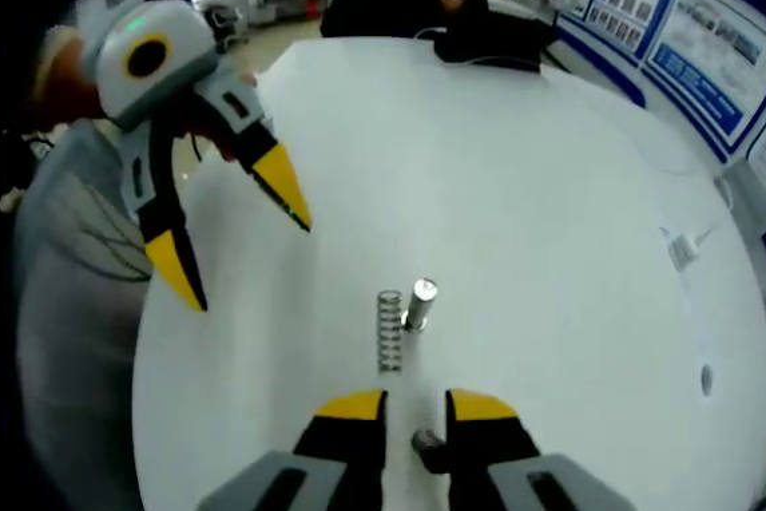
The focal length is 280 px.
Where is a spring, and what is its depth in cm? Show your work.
Position in the image: (388, 298)
Edge pixels: (389, 290), (389, 371)
Apparent size = 371 - 290 = 81 px
Physical size ≈ 5.4 cm
Depth = focal length · physical size / apparent size = 280 · 5.4 / 81 = 18.7 cm
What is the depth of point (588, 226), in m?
0.254
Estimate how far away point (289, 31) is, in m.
2.440
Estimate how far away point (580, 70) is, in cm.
226.1
